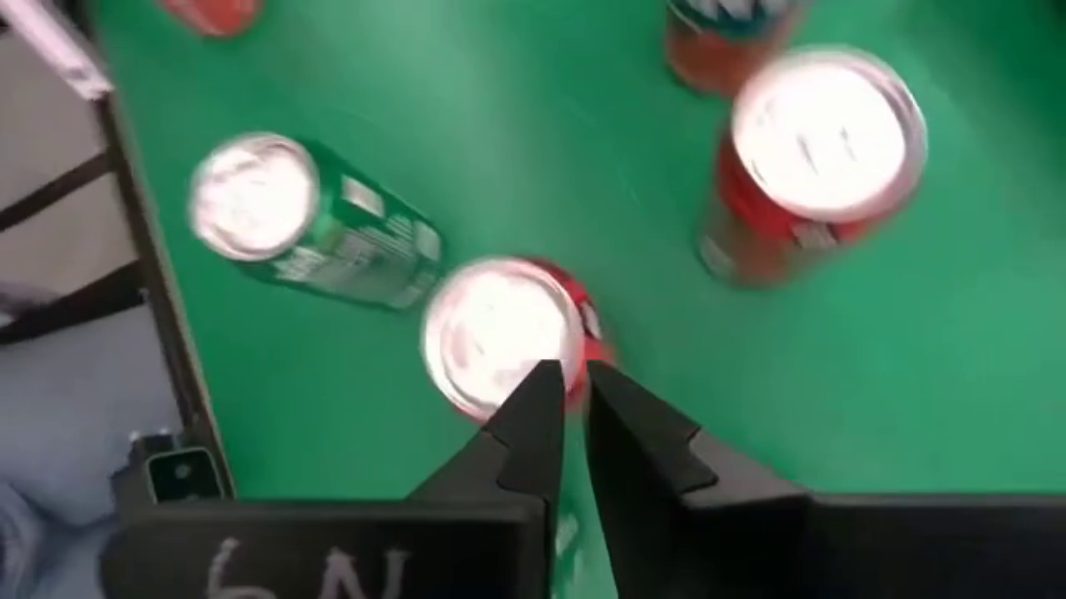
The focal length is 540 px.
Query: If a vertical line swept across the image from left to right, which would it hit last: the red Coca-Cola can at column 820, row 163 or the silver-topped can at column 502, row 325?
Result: The red Coca-Cola can.
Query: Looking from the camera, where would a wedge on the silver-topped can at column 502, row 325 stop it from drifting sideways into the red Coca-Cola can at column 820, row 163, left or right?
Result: Right.
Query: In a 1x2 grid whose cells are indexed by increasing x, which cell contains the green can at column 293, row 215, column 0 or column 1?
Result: Column 0.
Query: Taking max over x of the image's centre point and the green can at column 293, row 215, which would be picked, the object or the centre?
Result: The centre.
